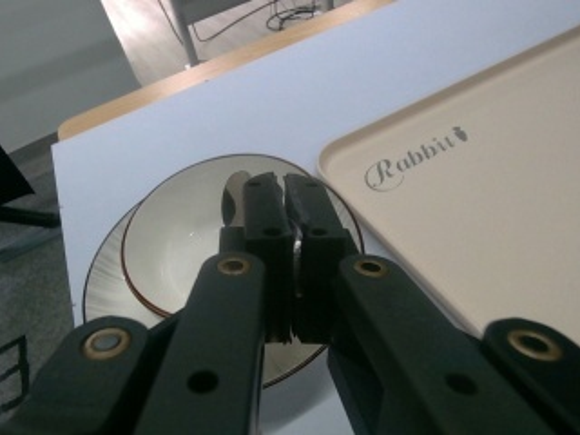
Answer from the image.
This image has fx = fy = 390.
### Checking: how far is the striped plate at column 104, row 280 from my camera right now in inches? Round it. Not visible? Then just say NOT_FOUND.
10 inches

